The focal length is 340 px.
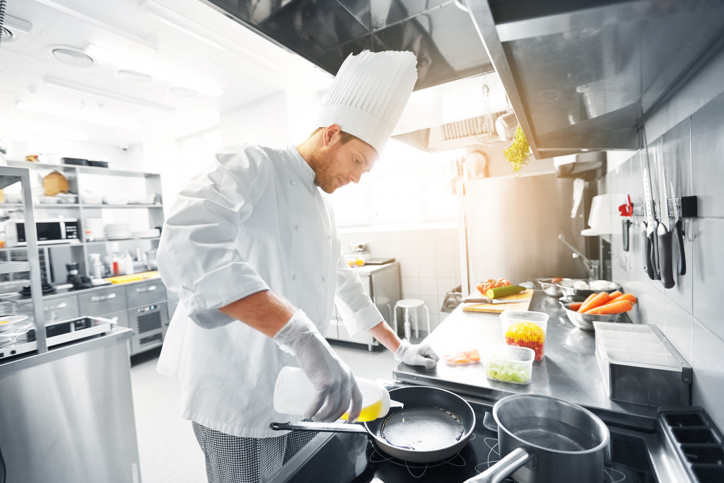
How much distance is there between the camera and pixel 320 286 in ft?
3.72

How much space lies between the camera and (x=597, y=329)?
1.13 m

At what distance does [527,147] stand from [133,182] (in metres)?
6.75

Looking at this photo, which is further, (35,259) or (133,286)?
(133,286)

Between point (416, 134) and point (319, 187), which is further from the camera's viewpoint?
point (416, 134)

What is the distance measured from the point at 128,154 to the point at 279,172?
21.6 ft

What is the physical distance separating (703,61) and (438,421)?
0.94 meters

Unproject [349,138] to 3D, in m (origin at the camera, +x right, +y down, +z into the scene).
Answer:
(-0.04, -0.33, 1.10)

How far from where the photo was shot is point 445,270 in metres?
3.84

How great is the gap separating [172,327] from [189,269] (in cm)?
58

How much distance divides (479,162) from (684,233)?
2807 millimetres

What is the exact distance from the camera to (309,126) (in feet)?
14.6

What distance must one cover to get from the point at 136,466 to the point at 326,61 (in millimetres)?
2094

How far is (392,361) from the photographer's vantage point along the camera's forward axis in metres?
3.29

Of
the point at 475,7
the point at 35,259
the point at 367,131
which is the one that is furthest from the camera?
the point at 35,259

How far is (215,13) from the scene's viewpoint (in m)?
2.64

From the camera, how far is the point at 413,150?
4336 mm

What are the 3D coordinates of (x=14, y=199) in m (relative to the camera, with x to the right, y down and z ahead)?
(-3.22, -0.39, 3.17)

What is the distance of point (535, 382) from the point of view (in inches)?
40.7

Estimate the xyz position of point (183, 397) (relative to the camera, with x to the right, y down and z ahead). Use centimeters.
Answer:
(-56, 48, 106)

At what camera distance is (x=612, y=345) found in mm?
1009

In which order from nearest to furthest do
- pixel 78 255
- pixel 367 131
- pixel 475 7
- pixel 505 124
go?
pixel 475 7, pixel 367 131, pixel 505 124, pixel 78 255

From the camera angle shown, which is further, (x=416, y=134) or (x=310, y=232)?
(x=416, y=134)
